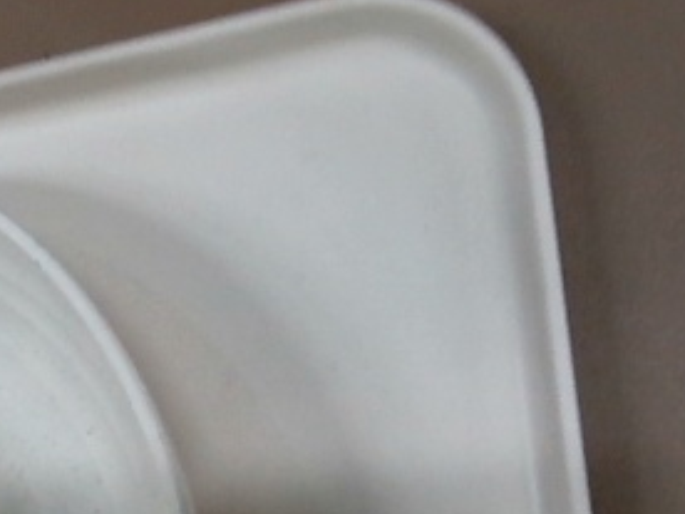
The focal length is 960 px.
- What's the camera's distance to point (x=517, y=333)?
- 17.6cm
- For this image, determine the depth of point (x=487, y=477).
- 17.2cm
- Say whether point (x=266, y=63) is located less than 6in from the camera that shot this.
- Nope
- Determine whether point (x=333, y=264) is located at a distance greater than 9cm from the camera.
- Yep
